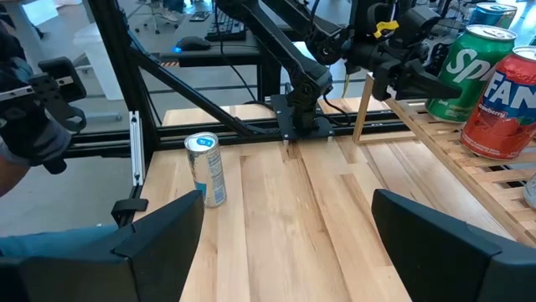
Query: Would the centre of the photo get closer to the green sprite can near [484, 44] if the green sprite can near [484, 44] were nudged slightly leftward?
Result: yes
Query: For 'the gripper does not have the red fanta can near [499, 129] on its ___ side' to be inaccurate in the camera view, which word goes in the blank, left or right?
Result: right
